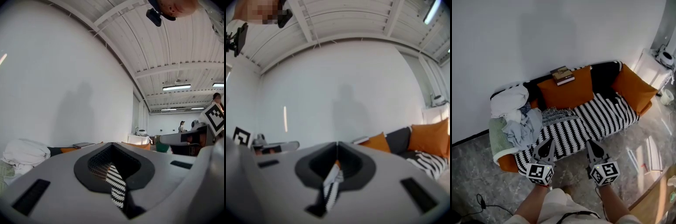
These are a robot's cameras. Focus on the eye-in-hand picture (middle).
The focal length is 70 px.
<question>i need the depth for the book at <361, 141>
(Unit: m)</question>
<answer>0.603 metres</answer>
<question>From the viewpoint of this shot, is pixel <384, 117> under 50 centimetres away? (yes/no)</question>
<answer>no</answer>
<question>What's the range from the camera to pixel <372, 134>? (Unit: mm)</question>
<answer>829 millimetres</answer>
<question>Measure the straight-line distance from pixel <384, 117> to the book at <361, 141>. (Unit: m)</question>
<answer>0.538 metres</answer>
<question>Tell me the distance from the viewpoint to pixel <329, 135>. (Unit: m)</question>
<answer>0.876 metres</answer>
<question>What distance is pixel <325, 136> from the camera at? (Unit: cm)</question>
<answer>88.0 centimetres</answer>
